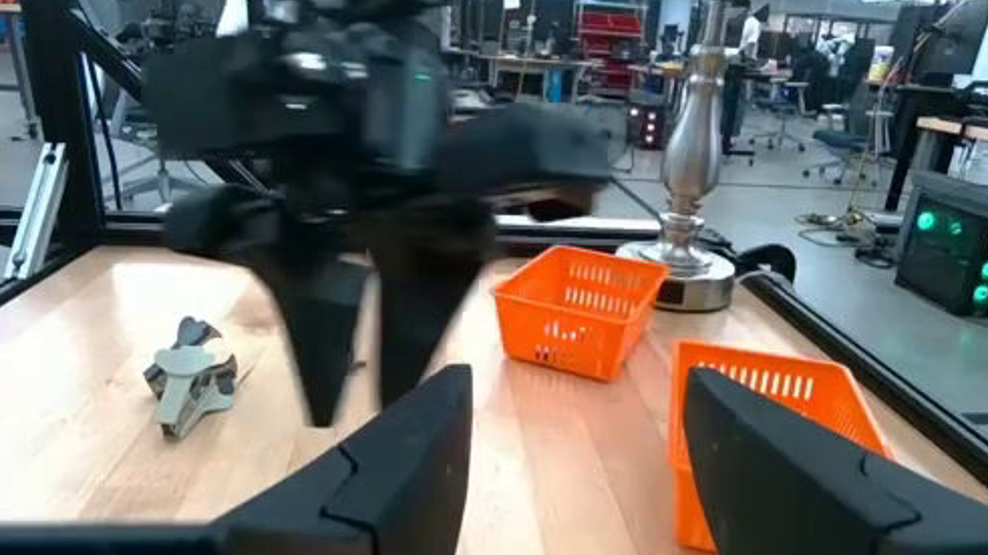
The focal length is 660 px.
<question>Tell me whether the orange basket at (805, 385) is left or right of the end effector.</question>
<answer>Right.</answer>
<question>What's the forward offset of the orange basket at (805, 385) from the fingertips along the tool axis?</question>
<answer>Approximately 11.3 in.</answer>
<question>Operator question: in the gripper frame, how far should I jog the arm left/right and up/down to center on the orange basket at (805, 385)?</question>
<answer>Right 6.9 in and down 6.2 in.</answer>
